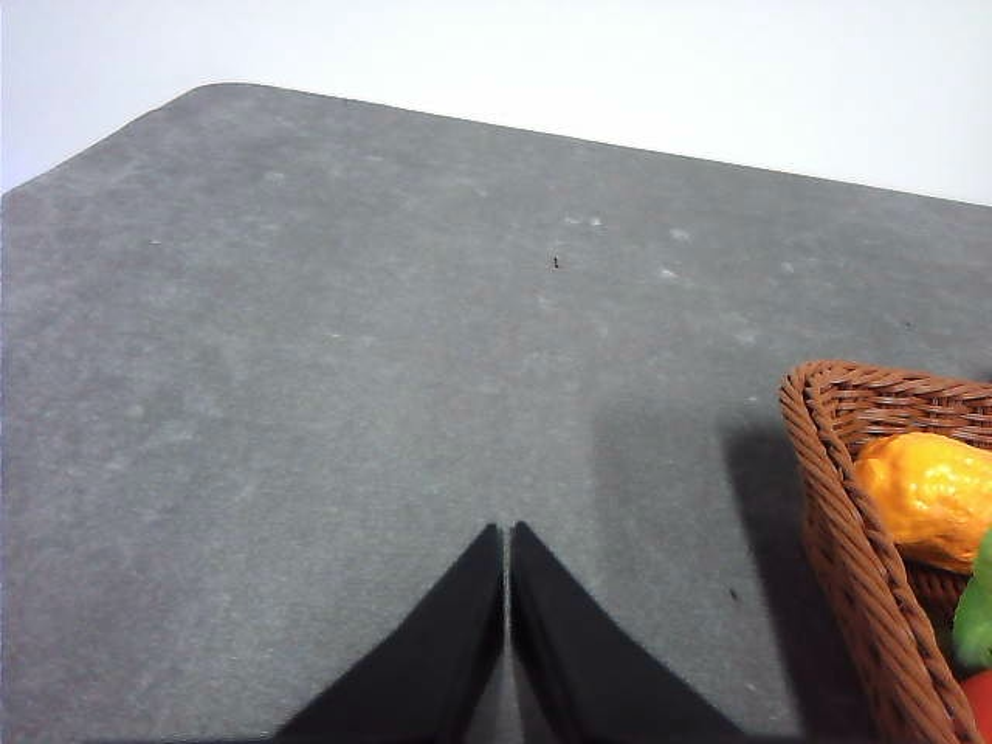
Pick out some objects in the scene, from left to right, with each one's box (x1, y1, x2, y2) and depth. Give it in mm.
1. brown wicker basket: [780, 361, 992, 744]; 194 mm
2. yellow bell pepper: [854, 432, 992, 574]; 250 mm

